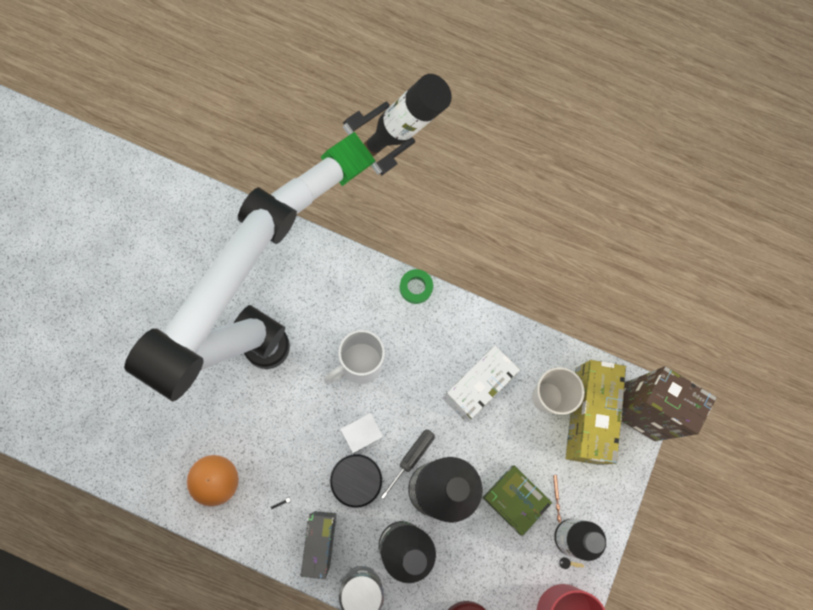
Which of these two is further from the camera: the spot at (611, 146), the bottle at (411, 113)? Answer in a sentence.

Depth comparison of the spot at (611, 146) and the bottle at (411, 113): the farther is the spot at (611, 146).

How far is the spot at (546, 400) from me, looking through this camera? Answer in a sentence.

The distance from the camera to the spot at (546, 400) is 131 centimetres.

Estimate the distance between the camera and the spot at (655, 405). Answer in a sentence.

The z-distance from the camera to the spot at (655, 405) is 114 centimetres.

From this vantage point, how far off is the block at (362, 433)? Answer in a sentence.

The range from the camera to the block at (362, 433) is 125 centimetres.

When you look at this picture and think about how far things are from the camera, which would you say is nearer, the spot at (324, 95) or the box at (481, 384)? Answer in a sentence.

In the comparison between the spot at (324, 95) and the box at (481, 384), the closer to the camera is the box at (481, 384).

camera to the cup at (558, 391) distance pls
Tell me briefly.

The cup at (558, 391) sits 131 centimetres from the camera.

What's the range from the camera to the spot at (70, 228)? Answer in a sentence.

The estimated depth of the spot at (70, 228) from the camera is 133 centimetres.

